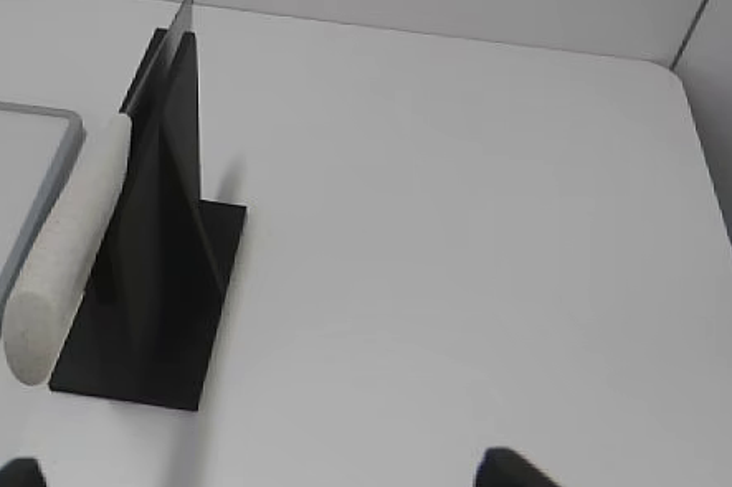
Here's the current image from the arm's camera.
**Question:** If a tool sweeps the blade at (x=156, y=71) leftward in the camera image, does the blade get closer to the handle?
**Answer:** yes

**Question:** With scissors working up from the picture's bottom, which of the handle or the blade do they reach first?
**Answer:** the handle

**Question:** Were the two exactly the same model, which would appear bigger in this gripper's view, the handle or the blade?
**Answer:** the handle

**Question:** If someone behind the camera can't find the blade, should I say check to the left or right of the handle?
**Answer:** right

